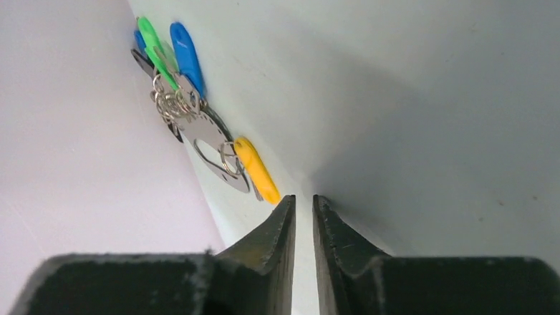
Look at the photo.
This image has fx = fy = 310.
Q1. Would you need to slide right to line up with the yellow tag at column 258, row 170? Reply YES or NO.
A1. NO

